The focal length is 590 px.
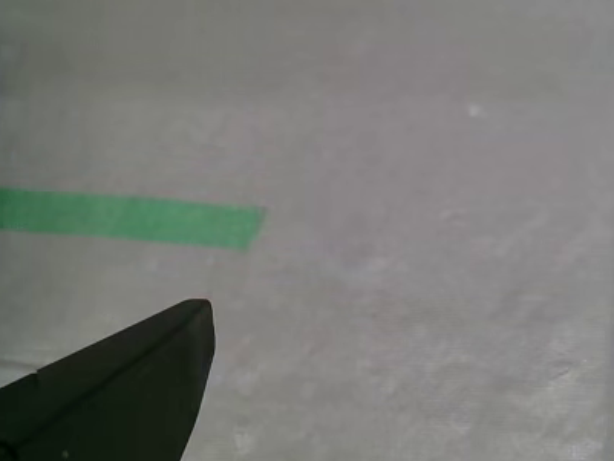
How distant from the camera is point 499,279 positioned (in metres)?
0.26

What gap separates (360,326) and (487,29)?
0.15 metres

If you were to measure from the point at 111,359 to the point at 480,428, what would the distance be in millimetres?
216

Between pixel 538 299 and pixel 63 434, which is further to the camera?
pixel 538 299

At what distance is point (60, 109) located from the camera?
0.28 meters

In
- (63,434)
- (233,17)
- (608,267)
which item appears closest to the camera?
(63,434)

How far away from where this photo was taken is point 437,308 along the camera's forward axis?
261 millimetres

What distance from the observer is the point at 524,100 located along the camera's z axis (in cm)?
25.8

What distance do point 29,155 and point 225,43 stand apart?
4.04 inches

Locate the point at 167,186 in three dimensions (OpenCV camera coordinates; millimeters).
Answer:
(-62, -20, 277)

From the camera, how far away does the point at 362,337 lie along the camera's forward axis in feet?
0.87

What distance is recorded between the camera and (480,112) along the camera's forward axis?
0.26 m

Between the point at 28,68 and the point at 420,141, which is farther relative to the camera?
the point at 28,68

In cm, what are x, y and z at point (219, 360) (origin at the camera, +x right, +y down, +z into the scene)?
(-3.8, 5.8, 27.2)

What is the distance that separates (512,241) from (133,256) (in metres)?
0.17

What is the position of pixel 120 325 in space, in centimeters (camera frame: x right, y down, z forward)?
(-8.2, 4.2, 27.8)

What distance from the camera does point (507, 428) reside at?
25.7 cm

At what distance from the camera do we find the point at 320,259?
268 mm

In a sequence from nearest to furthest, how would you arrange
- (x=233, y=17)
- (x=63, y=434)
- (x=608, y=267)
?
(x=63, y=434) < (x=608, y=267) < (x=233, y=17)

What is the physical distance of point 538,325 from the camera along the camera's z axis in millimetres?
256

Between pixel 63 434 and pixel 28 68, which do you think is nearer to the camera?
pixel 63 434

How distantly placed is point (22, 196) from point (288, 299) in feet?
0.43

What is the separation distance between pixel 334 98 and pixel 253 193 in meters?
0.06
